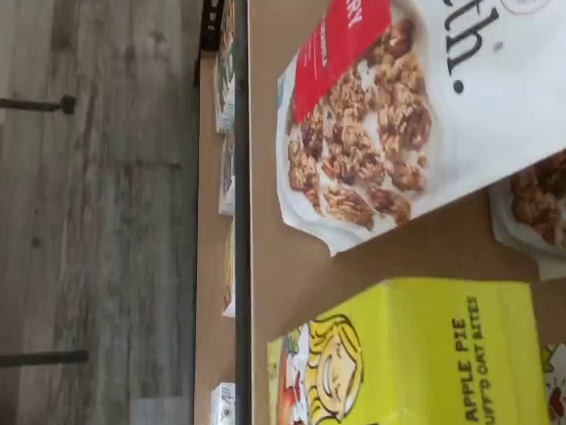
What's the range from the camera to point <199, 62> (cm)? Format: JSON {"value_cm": 112.2}
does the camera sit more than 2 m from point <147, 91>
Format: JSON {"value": false}
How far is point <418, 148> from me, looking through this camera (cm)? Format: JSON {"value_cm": 22.9}
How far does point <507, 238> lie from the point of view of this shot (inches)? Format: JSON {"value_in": 13.8}
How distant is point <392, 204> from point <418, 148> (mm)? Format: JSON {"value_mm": 40}
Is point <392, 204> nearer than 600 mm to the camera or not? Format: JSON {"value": true}
